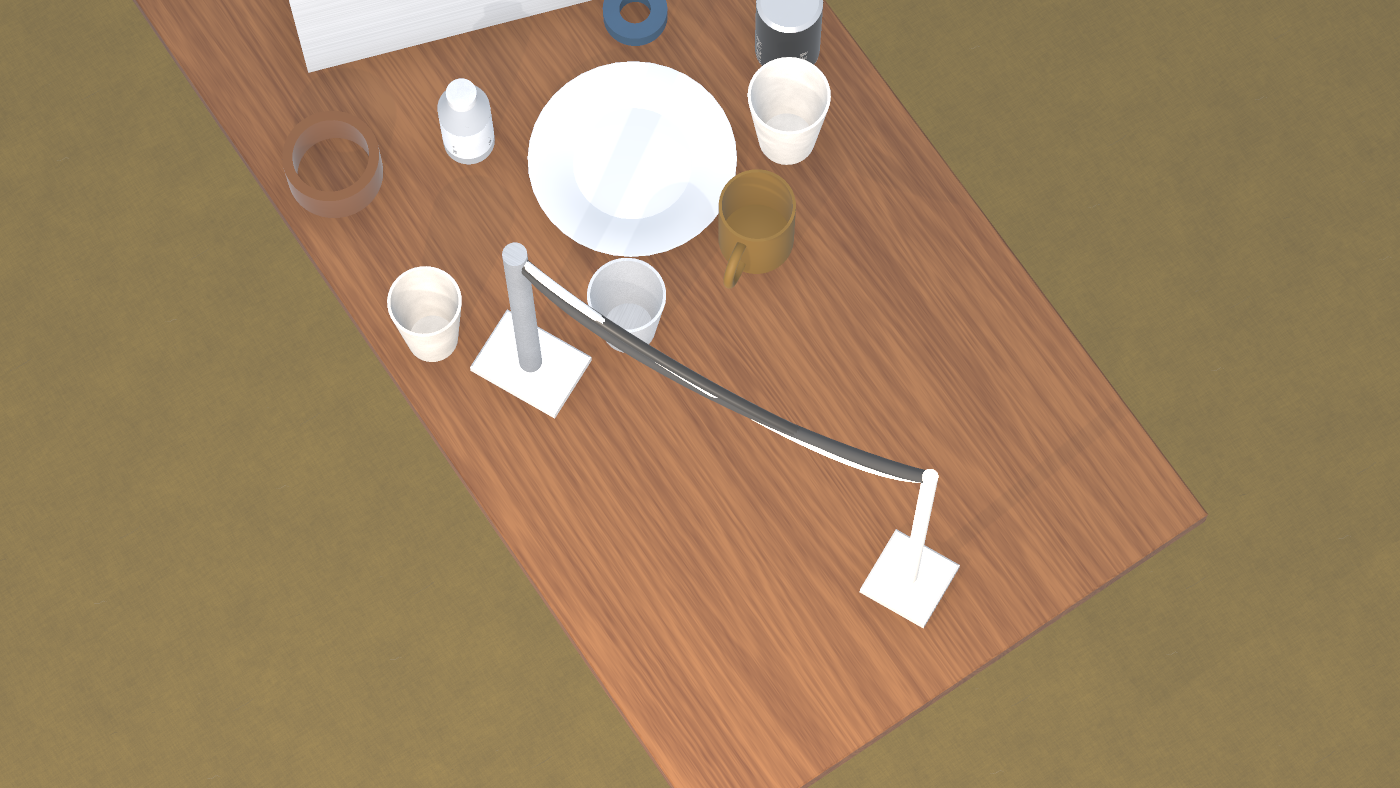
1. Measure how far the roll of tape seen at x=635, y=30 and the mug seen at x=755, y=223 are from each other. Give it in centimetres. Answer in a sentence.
Measured point to point, the roll of tape seen at x=635, y=30 and the mug seen at x=755, y=223 are 24 cm apart.
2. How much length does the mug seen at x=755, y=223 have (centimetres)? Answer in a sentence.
Based on the photo, the length of the mug seen at x=755, y=223 is estimated at 10 cm.
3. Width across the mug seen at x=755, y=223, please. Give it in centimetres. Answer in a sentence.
The span of the mug seen at x=755, y=223 from edge to edge is 7 cm.
